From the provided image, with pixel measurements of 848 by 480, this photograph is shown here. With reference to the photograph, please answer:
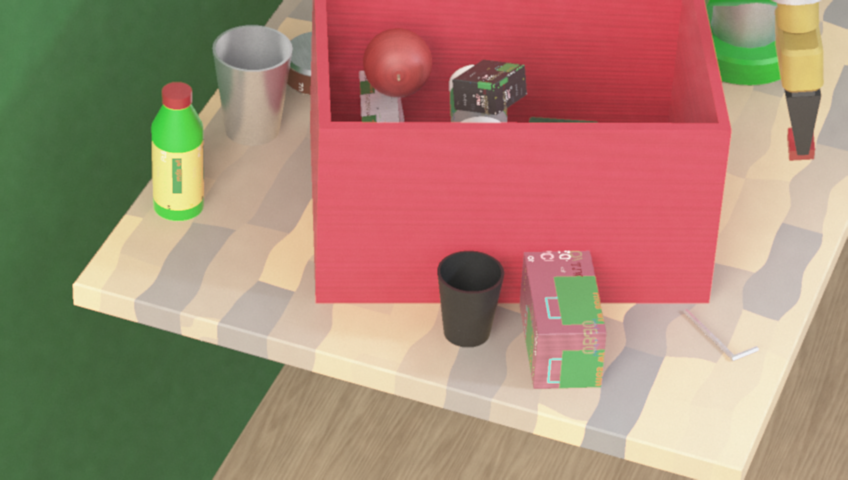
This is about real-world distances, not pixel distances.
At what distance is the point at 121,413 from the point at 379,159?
2.756 ft

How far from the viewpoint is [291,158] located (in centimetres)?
322.6

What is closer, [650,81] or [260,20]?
[650,81]

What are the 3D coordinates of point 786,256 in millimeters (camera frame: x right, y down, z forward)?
(376, 17, 3130)

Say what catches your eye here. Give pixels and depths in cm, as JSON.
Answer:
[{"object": "cup", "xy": [252, 82], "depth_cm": 317.4}, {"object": "box", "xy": [562, 320], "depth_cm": 292.6}]

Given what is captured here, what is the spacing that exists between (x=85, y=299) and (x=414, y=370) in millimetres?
352

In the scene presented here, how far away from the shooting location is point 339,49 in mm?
3199

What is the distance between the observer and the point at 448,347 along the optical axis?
9.833 feet

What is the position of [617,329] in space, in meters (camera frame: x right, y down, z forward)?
(0.194, 0.090, 3.029)

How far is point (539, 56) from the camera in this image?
10.556 feet

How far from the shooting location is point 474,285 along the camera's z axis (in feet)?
9.873

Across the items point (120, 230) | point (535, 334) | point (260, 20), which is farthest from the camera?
point (260, 20)

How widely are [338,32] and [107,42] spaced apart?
11.00 inches

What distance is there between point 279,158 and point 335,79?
0.103m

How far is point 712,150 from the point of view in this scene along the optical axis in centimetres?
294.2

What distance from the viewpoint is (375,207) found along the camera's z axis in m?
2.967

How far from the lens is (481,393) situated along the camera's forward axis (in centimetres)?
294.6

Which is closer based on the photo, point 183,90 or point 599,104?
point 183,90
